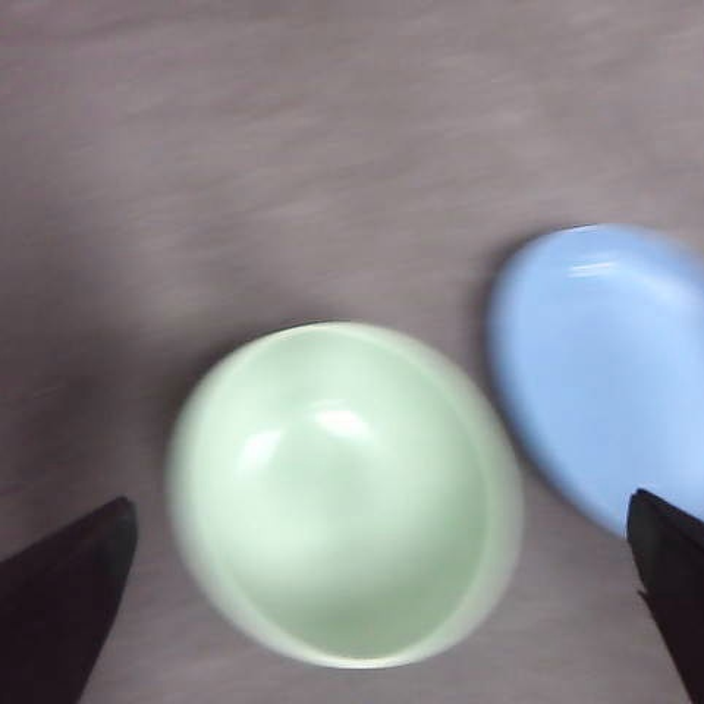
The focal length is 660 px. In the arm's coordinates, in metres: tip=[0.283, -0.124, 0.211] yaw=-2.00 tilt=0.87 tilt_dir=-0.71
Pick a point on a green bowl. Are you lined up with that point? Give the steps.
Green bowl: pixel (346, 502)
Where the gripper would land, going straight down: (264, 603)
Offset right in the image: about 0.038 m
Offset up in the image: about 0.047 m
Image right, in the arm's axes = (cos(yaw), sin(yaw)) = (cos(-2.00), sin(-2.00)) = (-0.416, -0.909)
Image up, in the arm's axes = (-sin(yaw), cos(yaw)) = (0.909, -0.416)
Move = offset right * image right + offset up * image up = 0.038 * (-0.416, -0.909) + 0.047 * (0.909, -0.416) = (0.027, -0.054) m
Goal = tip + move = (0.283, -0.124) + (0.027, -0.054) = (0.310, -0.178) m
Distance to move = sqrt(0.027^2 + (-0.054)^2) = 0.060 m
Lined up (within 0.02 m)? 0.060 >= 0.02, so no
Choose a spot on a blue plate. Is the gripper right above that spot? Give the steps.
Blue plate: pixel (643, 374)
Where the gripper would land, going straight down: (264, 603)
Offset right in the image: about 0.222 m
Offset up in the image: about 0.139 m
Image right, in the arm's axes = (cos(yaw), sin(yaw)) = (cos(-2.00), sin(-2.00)) = (-0.416, -0.909)
Image up, in the arm's axes = (-sin(yaw), cos(yaw)) = (0.909, -0.416)
Move = offset right * image right + offset up * image up = 0.222 * (-0.416, -0.909) + 0.139 * (0.909, -0.416) = (0.034, -0.260) m
Goal = tip + move = (0.283, -0.124) + (0.034, -0.260) = (0.317, -0.384) m
Distance to move = sqrt(0.034^2 + (-0.260)^2) = 0.262 m
Lined up (within 0.02 m)? 0.262 >= 0.02, so no
